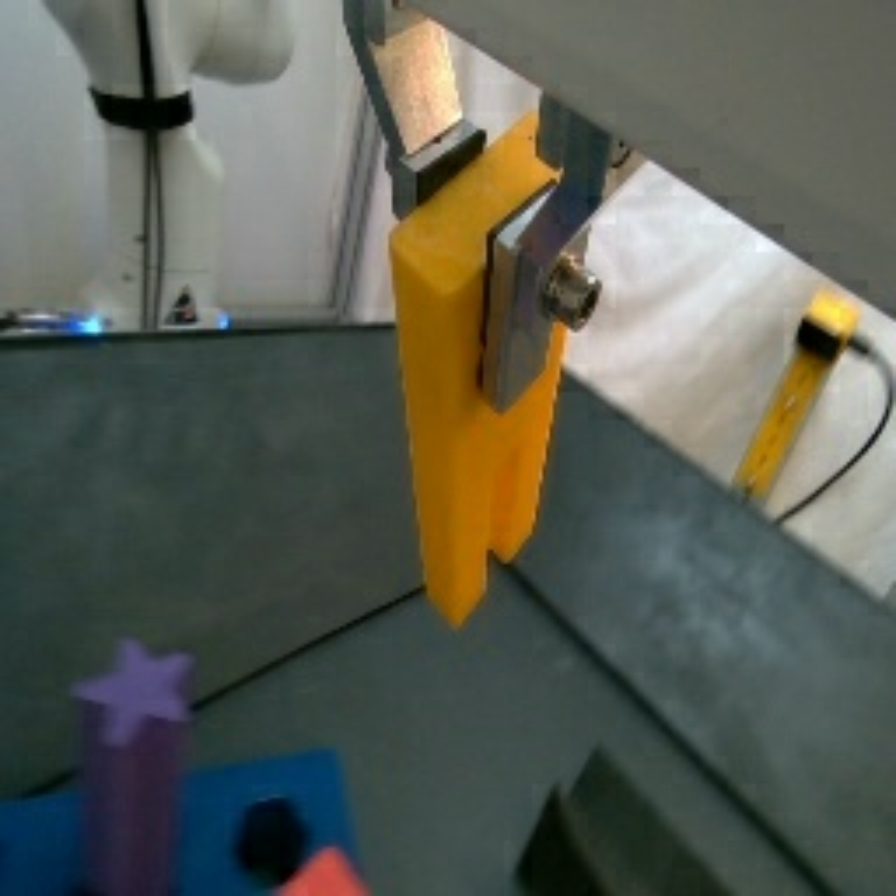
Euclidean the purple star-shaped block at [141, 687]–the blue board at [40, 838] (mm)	110
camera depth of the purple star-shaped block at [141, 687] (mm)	232
